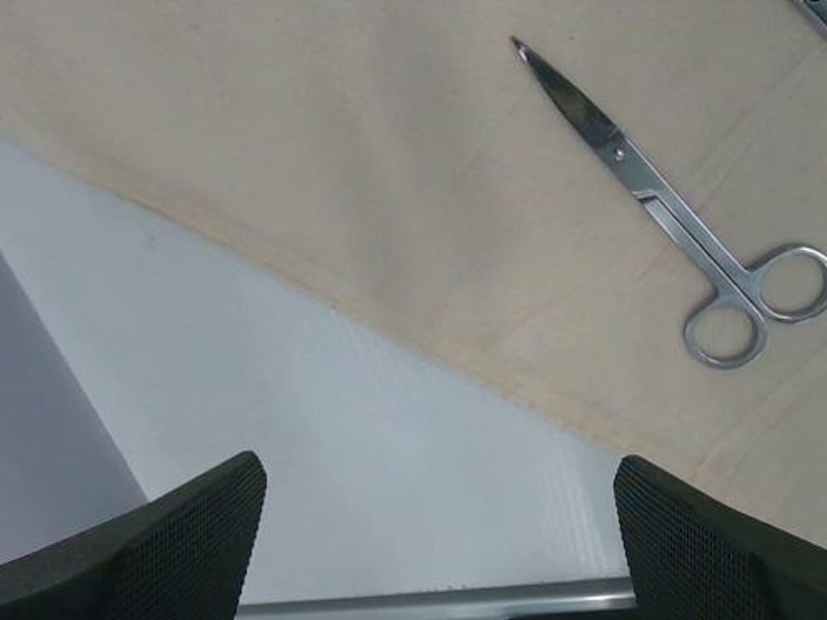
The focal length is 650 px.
The tan cloth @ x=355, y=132: still ahead of the fingertips after they advance 300 millimeters in the direction they face?
[a] No
[b] Yes
a
Can you see if the tan cloth is left of the fingertips?
[a] Yes
[b] No
a
